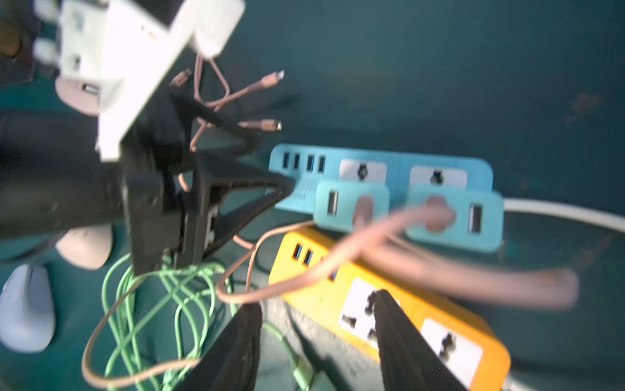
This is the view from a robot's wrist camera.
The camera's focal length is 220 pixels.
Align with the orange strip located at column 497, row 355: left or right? Right, that's it.
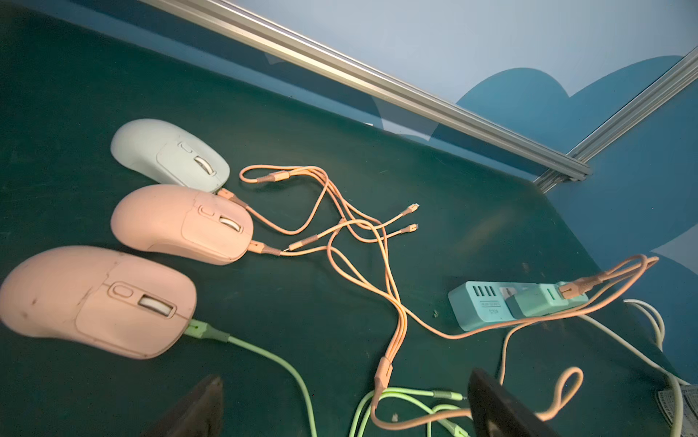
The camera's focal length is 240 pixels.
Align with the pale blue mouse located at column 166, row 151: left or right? Left, that's it.
